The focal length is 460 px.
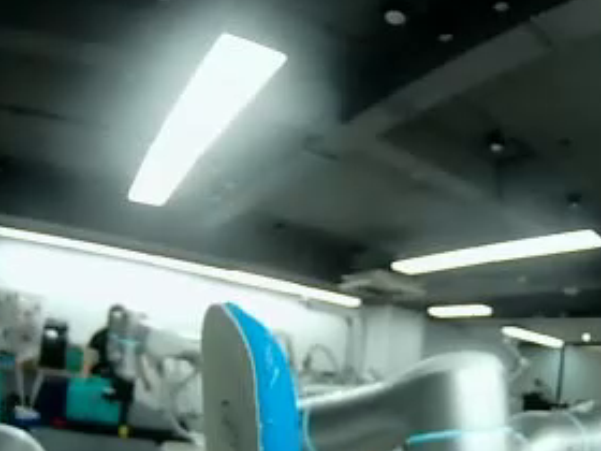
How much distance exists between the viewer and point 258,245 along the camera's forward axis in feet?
16.416

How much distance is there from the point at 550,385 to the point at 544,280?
1.329 metres

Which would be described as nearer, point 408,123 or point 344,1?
point 344,1

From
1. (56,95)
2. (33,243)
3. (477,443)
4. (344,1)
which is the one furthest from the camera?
(33,243)

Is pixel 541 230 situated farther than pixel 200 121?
Yes

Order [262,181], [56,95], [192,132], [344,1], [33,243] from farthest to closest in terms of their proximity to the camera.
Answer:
[33,243], [262,181], [56,95], [192,132], [344,1]

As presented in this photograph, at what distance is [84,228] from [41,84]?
196.8cm

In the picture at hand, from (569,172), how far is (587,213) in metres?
0.766

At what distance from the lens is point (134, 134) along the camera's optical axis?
342.1 cm

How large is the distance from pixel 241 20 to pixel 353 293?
3.705 metres

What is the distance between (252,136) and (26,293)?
312.3cm

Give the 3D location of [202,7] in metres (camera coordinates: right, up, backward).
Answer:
(-0.497, 1.218, -2.251)

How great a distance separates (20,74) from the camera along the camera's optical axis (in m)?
2.658

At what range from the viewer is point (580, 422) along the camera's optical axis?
0.529m

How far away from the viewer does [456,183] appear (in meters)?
3.433

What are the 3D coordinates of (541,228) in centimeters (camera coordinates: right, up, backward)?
(222.5, 6.7, -379.5)

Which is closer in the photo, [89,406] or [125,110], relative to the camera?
[89,406]

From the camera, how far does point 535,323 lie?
5.054 meters

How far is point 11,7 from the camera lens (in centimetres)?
208.6

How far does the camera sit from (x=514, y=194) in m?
3.606

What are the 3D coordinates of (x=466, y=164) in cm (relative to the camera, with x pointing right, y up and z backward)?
(129.4, 51.9, -338.9)

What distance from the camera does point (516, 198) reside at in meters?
3.632

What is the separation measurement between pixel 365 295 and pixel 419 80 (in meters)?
3.573
